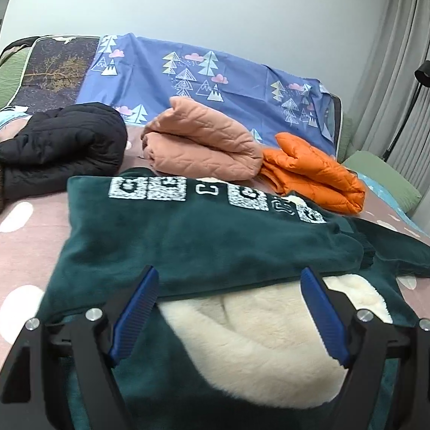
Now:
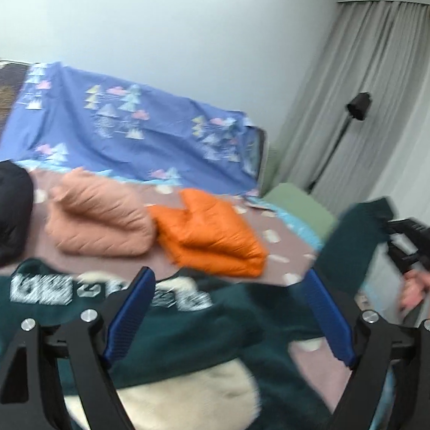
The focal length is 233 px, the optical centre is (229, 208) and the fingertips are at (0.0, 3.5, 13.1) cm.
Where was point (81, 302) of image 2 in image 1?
[199, 199]
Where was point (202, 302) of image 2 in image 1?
[317, 219]
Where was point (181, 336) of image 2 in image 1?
[309, 239]
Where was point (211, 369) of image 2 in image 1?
[339, 276]
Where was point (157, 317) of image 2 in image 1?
[281, 221]
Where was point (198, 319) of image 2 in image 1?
[320, 228]
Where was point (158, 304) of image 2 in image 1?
[282, 210]
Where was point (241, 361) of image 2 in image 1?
[361, 277]
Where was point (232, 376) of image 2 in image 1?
[358, 286]
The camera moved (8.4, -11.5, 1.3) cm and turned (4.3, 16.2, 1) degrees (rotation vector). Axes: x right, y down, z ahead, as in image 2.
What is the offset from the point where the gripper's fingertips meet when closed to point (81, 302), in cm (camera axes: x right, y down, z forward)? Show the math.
In image 1: (199, 199)
Lens distortion: too large to triangulate
Estimated depth ≈ 24.6 cm
Right of the camera ≈ -19.8 cm
Down from the camera ≈ 12.6 cm
Offset = (right, down, depth) - fingertips = (-19.8, 12.6, 24.6) - (0.0, 3.5, 13.1) = (-19.8, 9.1, 11.5) cm
Between the fingers? no
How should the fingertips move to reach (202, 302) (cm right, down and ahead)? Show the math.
In image 1: (317, 219)
Lens distortion: too large to triangulate
Estimated depth ≈ 36.5 cm
Right of the camera ≈ -4.5 cm
Down from the camera ≈ 15.8 cm
Offset = (right, down, depth) - fingertips = (-4.5, 15.8, 36.5) - (0.0, 3.5, 13.1) = (-4.5, 12.3, 23.4) cm
Between the fingers? no
